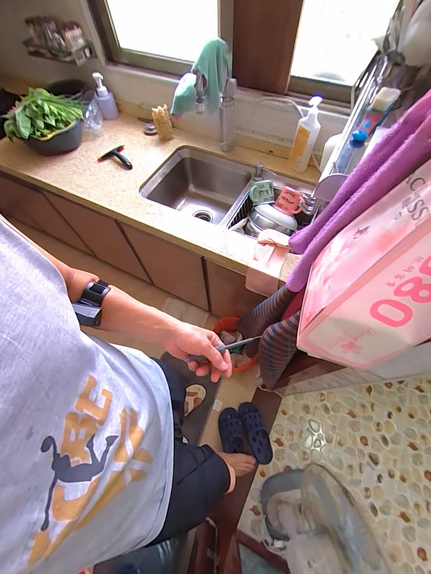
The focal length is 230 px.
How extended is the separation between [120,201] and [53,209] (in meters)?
0.575

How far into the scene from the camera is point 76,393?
0.276 metres

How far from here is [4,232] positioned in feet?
0.771

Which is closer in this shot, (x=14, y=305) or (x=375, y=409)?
(x=14, y=305)

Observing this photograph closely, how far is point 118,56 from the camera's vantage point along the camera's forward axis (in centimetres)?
102.6

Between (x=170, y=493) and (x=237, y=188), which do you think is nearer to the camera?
(x=170, y=493)

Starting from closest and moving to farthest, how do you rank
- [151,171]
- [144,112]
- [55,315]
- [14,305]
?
[14,305]
[55,315]
[151,171]
[144,112]

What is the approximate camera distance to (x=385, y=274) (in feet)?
0.593

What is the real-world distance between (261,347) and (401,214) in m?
0.474

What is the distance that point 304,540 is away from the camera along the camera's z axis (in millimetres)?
718

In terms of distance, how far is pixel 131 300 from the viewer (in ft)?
1.424

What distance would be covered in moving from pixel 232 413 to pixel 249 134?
134.1 cm

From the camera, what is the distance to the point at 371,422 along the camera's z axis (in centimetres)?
118.8

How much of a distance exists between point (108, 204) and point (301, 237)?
0.779 m

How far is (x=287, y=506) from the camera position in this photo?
3.244ft

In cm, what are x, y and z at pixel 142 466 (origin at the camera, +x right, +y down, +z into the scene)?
(-11.3, 28.0, 35.4)

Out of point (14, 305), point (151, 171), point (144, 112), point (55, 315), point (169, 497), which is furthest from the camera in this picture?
point (144, 112)

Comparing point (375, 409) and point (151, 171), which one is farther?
point (375, 409)

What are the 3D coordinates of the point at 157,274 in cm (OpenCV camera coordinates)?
(-34.0, -7.6, 134.5)

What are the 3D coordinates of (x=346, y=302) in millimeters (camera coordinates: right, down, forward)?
(122, 15, 212)

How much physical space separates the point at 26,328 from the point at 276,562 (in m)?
1.319

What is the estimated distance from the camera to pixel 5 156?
1001 mm

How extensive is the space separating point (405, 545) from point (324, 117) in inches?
69.92
